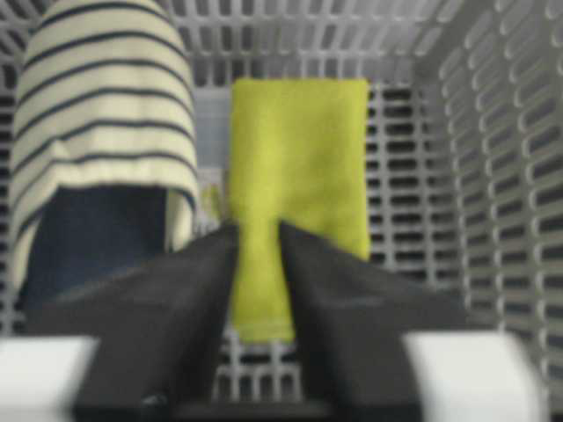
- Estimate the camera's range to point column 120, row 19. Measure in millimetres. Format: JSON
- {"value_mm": 300}
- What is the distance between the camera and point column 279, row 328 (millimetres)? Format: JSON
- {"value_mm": 285}
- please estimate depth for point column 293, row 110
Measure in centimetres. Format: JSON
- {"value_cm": 31.3}
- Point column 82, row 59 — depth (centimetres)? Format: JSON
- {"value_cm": 29.0}
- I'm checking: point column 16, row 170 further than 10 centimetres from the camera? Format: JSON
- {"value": true}
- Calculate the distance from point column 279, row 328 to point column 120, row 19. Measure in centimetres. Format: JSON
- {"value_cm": 18.4}
